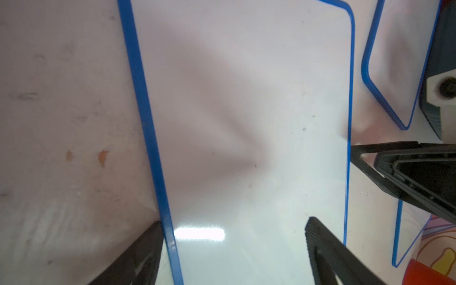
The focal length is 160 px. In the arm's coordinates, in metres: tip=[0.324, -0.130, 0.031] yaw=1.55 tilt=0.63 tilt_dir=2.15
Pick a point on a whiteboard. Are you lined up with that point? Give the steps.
Whiteboard: at (246, 98)
Going straight down, the gripper lands at: (213, 212)
Error right in the picture: about 0.027 m
Error up in the picture: about 0.076 m
Picture right, in the arm's axes = (cos(yaw), sin(yaw)) = (cos(1.55), sin(1.55)) = (0.021, 1.000)
Picture up, in the arm's axes = (-sin(yaw), cos(yaw)) = (-1.000, 0.021)
Move = error right * picture right + error up * picture up = 0.027 * (0.021, 1.000) + 0.076 * (-1.000, 0.021) = (-0.075, 0.029) m
Goal = tip + move = (0.324, -0.130) + (-0.075, 0.029) = (0.249, -0.101) m
Length of the move = sqrt((-0.075)^2 + 0.029^2) = 0.080 m
Lined up (within 0.02 m)? 0.080 >= 0.02, so no
